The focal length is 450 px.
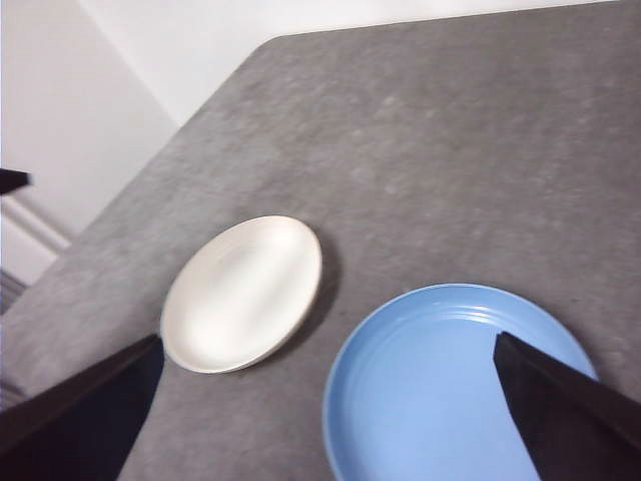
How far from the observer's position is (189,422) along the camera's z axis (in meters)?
0.44

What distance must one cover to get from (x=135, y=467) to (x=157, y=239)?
32.2 centimetres

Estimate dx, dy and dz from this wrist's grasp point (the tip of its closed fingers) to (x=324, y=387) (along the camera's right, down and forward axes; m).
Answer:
(-0.005, 0.104, 0.283)

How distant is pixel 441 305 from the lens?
0.39 m

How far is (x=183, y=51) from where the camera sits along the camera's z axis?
109.1cm

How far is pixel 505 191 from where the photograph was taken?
0.46 meters

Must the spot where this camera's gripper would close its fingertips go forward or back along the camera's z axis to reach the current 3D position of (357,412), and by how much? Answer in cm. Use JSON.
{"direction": "forward", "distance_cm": 24.5}

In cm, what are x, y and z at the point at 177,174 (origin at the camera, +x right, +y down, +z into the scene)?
(-25.2, -10.7, 75.7)

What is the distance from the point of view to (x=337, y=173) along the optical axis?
23.20 inches

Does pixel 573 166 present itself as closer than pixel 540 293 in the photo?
No

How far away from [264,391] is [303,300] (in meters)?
0.10

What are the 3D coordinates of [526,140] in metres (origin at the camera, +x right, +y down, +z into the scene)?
(0.213, -0.106, 0.490)

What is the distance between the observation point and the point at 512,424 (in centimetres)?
32.5

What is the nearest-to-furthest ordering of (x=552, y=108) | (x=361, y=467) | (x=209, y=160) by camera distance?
(x=361, y=467) → (x=552, y=108) → (x=209, y=160)

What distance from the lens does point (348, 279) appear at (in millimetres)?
473

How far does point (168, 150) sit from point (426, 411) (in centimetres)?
66.9

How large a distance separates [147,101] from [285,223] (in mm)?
941

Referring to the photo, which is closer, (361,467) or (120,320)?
(361,467)

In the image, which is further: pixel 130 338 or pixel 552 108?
pixel 130 338

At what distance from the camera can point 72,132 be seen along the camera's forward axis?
3.731 ft

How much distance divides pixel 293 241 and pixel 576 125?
326mm

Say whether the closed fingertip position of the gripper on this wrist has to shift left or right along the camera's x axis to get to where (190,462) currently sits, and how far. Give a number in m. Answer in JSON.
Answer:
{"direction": "left", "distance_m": 0.127}

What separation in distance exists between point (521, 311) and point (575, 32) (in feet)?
1.35

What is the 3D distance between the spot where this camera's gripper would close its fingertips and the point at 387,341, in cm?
28.3

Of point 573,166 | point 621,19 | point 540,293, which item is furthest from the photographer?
point 621,19

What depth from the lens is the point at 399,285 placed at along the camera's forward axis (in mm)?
442

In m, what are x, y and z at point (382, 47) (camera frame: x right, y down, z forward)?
(0.088, -0.314, 0.742)
